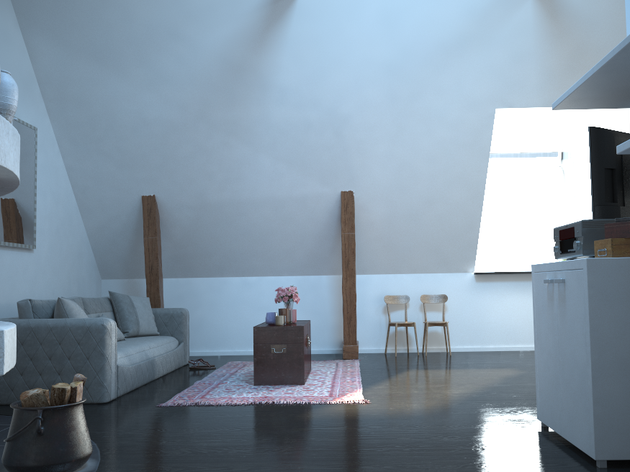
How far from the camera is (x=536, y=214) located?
23688 mm

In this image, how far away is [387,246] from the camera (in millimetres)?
7509

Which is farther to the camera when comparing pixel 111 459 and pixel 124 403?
pixel 124 403

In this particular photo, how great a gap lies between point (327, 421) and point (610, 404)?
66.0 inches

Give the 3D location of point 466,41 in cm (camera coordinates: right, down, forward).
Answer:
(144, -185, 604)

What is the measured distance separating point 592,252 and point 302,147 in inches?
159

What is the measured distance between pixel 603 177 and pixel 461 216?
3.56 m

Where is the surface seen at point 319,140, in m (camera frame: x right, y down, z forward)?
(0.05, -1.00, 6.72)

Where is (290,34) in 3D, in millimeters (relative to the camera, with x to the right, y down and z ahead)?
(-229, -1906, 6067)

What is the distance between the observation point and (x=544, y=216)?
23.6m

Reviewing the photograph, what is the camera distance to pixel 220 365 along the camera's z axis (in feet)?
22.1

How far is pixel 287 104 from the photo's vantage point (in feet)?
21.3

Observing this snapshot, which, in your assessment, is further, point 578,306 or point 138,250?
point 138,250

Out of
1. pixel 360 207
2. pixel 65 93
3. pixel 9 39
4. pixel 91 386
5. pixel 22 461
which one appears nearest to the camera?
pixel 22 461

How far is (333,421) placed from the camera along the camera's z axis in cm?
383

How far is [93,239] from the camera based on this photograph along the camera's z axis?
7585 millimetres

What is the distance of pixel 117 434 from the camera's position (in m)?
3.65

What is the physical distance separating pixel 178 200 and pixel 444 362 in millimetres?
3415

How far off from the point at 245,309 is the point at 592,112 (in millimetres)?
4513

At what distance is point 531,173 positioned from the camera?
13614 millimetres

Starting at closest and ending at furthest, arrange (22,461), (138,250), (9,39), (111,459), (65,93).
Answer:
(22,461) < (111,459) < (9,39) < (65,93) < (138,250)

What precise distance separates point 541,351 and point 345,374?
103 inches

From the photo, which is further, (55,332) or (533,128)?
(533,128)
